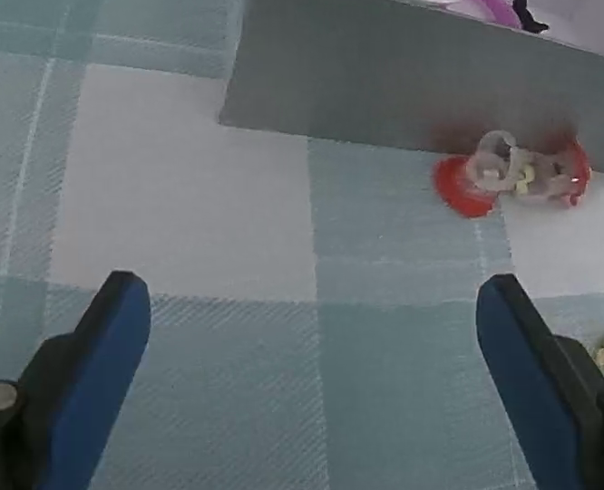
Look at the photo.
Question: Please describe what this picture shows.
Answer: An open gripper is held above a tablecloth, with a small red and clear plastic object lying beside a grey container.

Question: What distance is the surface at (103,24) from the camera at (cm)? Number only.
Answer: 17.2

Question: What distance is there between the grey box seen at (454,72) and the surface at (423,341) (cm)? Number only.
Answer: 7.9

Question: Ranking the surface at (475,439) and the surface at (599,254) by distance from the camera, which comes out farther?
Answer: surface at (599,254)

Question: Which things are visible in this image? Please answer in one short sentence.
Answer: A cloth, a grey container with purple and black items inside, a red and clear plastic object, and two gripper fingers are visible.

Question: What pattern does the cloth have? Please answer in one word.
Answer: Checked

